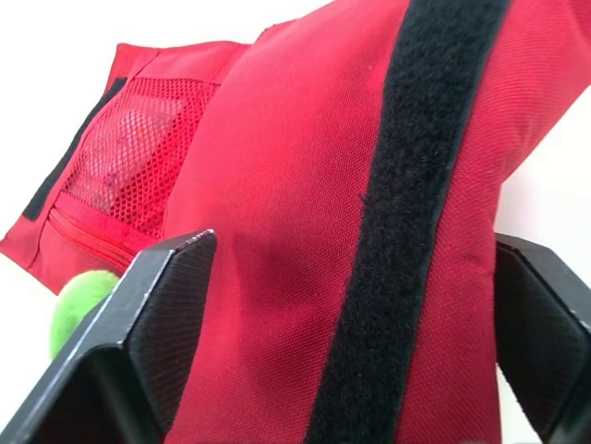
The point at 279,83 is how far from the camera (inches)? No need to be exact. 5 in
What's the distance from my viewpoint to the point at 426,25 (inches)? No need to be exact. 3 in
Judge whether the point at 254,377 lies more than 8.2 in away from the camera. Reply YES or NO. NO
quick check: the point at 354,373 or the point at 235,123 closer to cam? the point at 354,373
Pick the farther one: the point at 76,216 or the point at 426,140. the point at 76,216
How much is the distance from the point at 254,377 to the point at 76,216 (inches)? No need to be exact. 6 in
